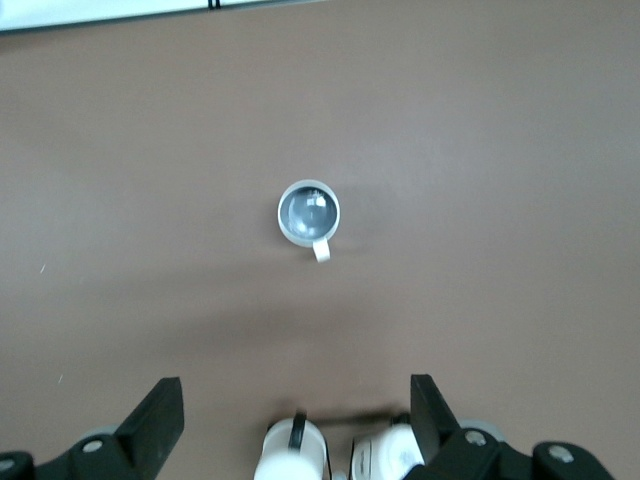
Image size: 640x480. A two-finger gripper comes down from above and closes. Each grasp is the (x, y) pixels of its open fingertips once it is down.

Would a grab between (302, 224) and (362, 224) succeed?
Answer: No

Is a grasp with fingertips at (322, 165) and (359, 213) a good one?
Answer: No

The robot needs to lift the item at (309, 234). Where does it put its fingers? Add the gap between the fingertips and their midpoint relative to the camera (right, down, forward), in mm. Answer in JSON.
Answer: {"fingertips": [[279, 231], [338, 234]], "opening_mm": 90, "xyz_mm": [-21, -13, 584]}

